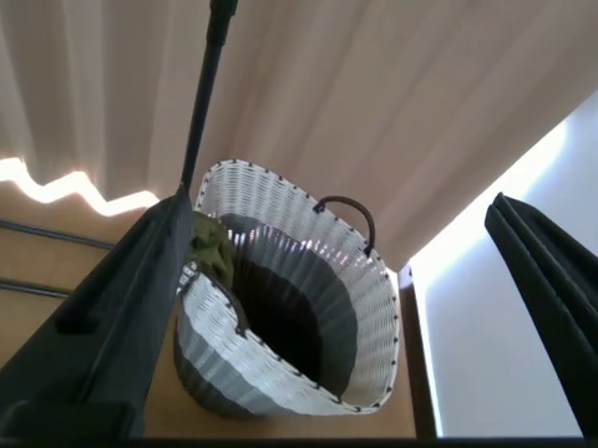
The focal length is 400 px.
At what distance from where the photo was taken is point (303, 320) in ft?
3.361

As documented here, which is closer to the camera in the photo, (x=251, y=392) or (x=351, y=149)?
(x=251, y=392)

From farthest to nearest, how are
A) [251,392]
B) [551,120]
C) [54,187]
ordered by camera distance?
[54,187]
[551,120]
[251,392]

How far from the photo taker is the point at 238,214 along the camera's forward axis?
93.4 centimetres

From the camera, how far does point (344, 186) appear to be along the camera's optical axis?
1170 mm

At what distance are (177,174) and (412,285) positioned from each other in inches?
31.79

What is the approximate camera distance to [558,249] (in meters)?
0.150

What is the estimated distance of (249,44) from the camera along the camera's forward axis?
0.823 metres

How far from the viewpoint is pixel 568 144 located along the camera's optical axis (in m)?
0.938

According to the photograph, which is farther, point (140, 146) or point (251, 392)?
point (140, 146)

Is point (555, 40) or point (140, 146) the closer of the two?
point (555, 40)

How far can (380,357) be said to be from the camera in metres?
0.752

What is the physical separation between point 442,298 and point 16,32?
1221mm

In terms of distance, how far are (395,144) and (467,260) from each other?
40.8cm

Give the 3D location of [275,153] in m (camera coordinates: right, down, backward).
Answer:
(-0.057, -0.184, -1.070)

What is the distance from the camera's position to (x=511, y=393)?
35.88 inches

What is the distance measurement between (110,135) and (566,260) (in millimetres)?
1062

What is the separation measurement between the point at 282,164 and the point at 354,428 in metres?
0.744

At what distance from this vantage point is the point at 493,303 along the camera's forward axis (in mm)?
1021

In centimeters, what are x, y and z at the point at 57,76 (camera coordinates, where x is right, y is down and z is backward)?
(-52.4, -32.3, -89.9)

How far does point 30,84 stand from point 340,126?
71.1cm

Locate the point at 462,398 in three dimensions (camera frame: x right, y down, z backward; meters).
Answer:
(0.428, 0.456, -1.030)

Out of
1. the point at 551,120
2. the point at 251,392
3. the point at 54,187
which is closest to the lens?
the point at 251,392
